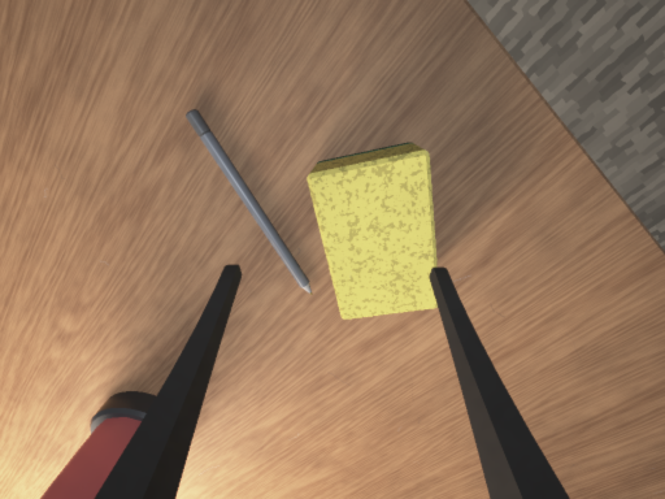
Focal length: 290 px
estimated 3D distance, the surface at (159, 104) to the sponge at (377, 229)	6in
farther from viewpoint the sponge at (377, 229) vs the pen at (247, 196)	The pen
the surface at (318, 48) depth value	6in
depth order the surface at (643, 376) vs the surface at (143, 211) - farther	The surface at (643, 376)
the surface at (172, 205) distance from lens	7in
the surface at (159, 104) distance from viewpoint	6in
